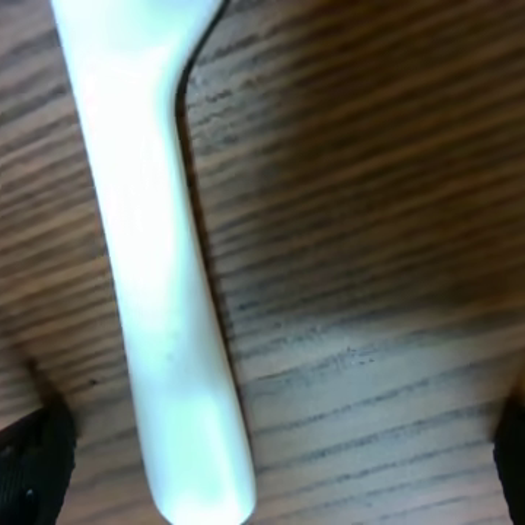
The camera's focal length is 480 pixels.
- Checking alignment with the white handle at (165, 321): does the arm go left or right?
A. left
B. right
- A.
- camera to the white handle at (165, 321) distance pls
A. 129 millimetres
B. 213 millimetres
C. 78 millimetres
D. 351 millimetres
- C.
